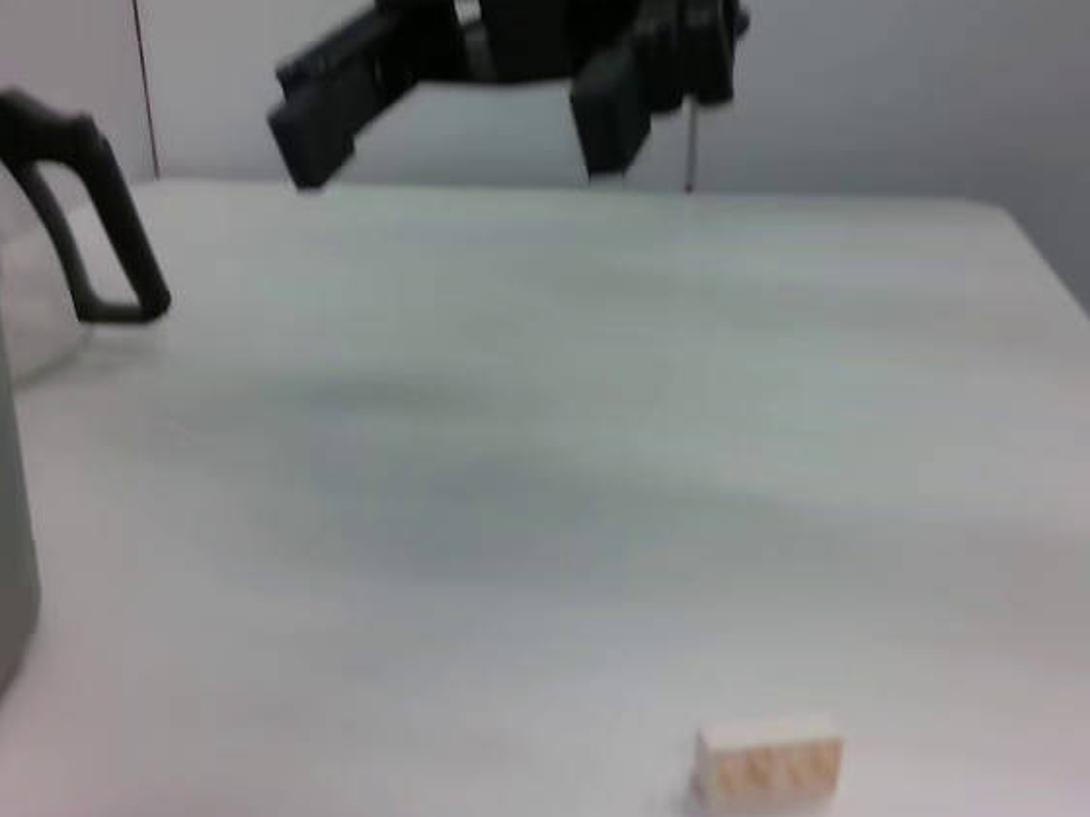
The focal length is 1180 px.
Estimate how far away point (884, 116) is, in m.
0.79
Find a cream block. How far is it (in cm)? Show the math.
Location: (769, 767)
Opposite edges: (697, 768), (841, 755)
Apparent span = √((841 − 697)² + (768 − 755)²) = 145 px
Physical span ≈ 3.2 cm
Depth = focal length × physical span ÷ apparent span = 1180 × 3.2 ÷ 145 = 26.0 cm
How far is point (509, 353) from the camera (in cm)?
53.0
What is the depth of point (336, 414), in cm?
47.3
